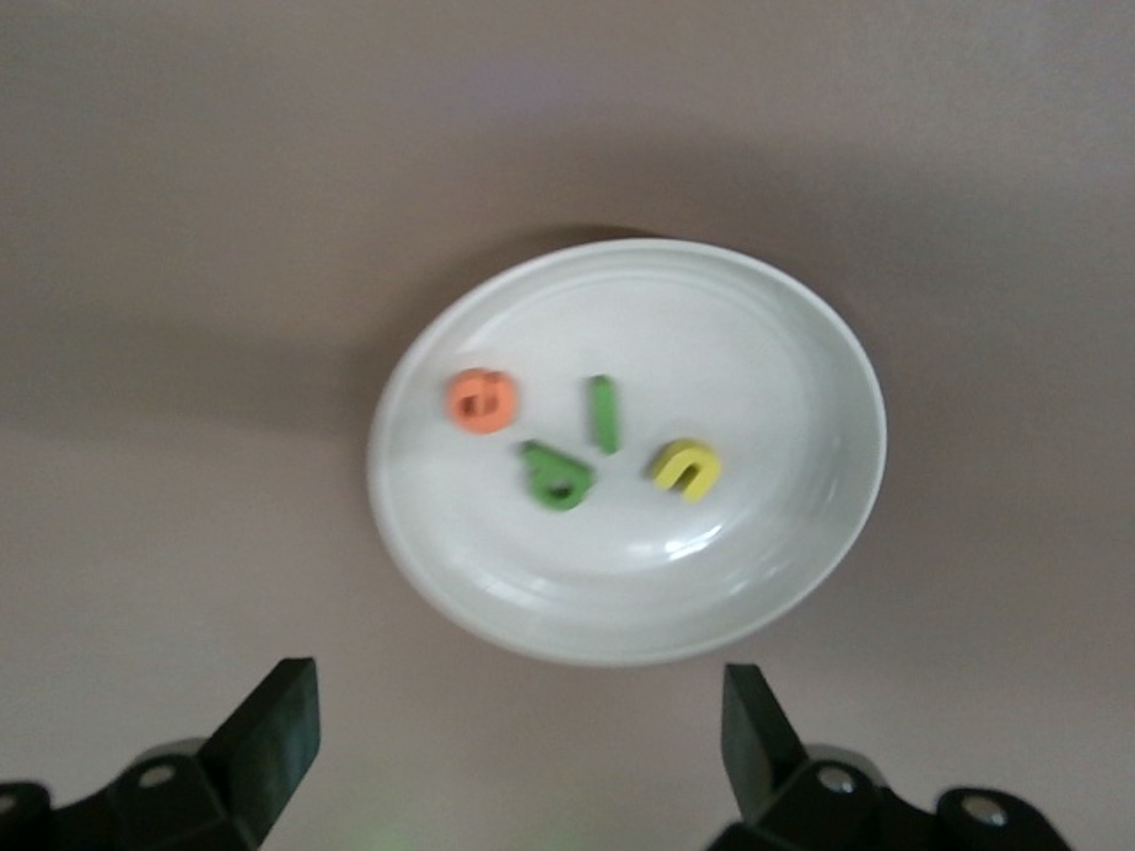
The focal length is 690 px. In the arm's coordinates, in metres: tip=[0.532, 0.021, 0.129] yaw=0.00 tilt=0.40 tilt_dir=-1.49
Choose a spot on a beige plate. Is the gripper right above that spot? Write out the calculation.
Beige plate: pixel (816, 516)
Going straight down, the gripper lands at: (529, 422)
Offset right in the image: about 0.121 m
Offset up in the image: about -0.045 m
Image right, in the arm's axes = (cos(yaw), sin(yaw)) = (cos(0.00), sin(0.00)) = (1.000, 0.000)
Image up, in the arm's axes = (-sin(yaw), cos(yaw)) = (0.000, 1.000)
Move = offset right * image right + offset up * image up = 0.121 * (1.000, 0.000) + (-0.045) * (0.000, 1.000) = (0.121, -0.045) m
Target = tip + move = (0.532, 0.021) + (0.121, -0.045) = (0.653, -0.024) m
Distance to move = sqrt(0.121^2 + (-0.045)^2) = 0.129 m
Lined up (within 0.02 m)? 0.129 >= 0.02, so no
